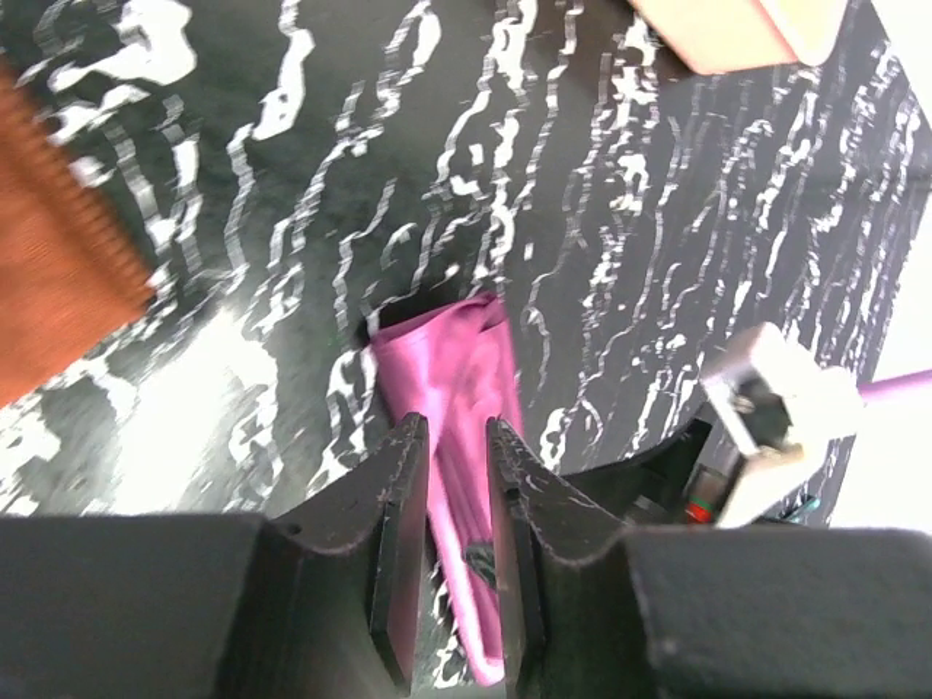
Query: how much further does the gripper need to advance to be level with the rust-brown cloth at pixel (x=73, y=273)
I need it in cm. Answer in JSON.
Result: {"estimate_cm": 6.9}
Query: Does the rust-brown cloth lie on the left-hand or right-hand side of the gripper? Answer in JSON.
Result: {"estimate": "left"}
